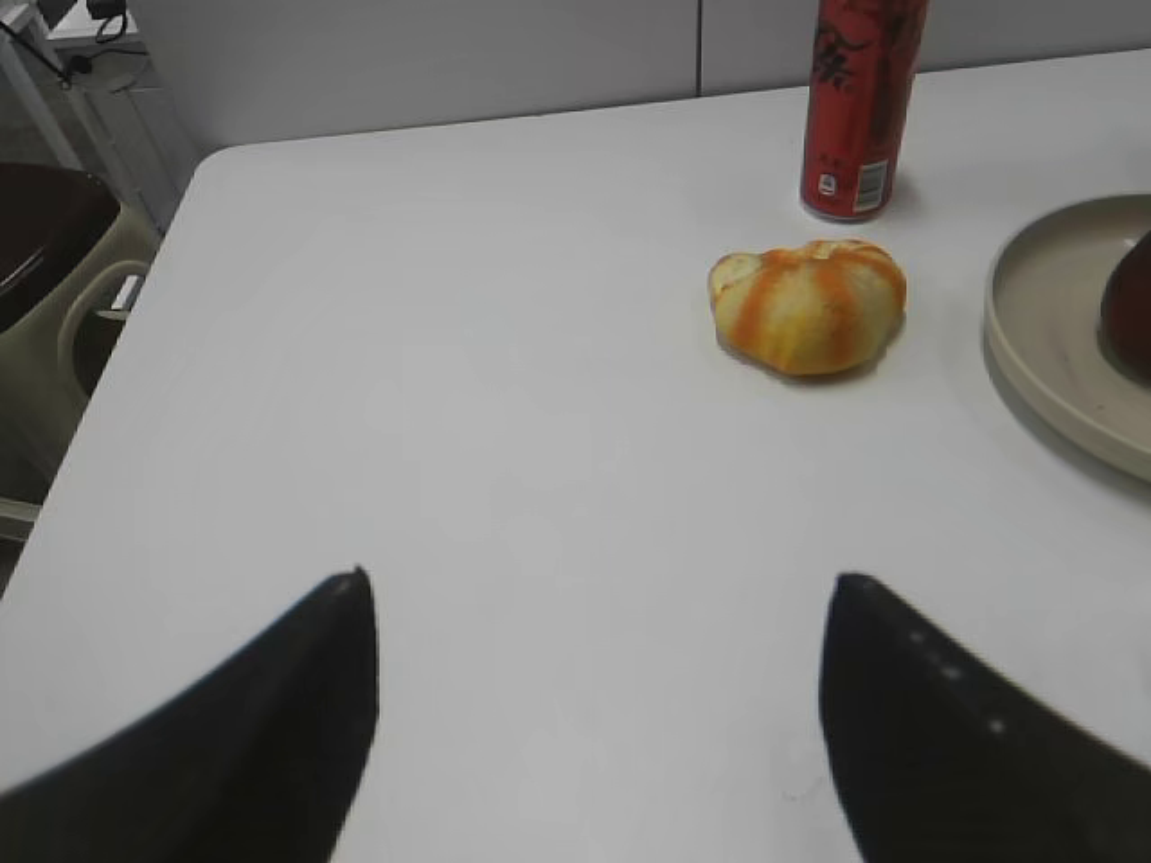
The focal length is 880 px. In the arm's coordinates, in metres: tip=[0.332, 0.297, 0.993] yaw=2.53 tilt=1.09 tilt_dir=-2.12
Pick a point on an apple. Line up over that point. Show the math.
Apple: pixel (1133, 306)
Spot straight below the gripper: below the picture
Gap right in the picture ~ 0.233 m
Gap up in the picture ~ 0.258 m
Picture right, in the arm's axes = (cos(yaw), sin(yaw)) = (cos(2.53), sin(2.53)) = (-0.819, 0.574)
Picture up, in the arm's axes = (-sin(yaw), cos(yaw)) = (-0.574, -0.819)
Move = gap right * picture right + gap up * picture up = 0.233 * (-0.819, 0.574) + 0.258 * (-0.574, -0.819) = (-0.339, -0.078) m
Goal = tip + move = (0.332, 0.297) + (-0.339, -0.078) = (-0.007, 0.219) m
Length of the move = sqrt((-0.339)**2 + (-0.078)**2) = 0.348 m
Lined up to begin with (within 0.02 m)? 0.348 >= 0.02, so no
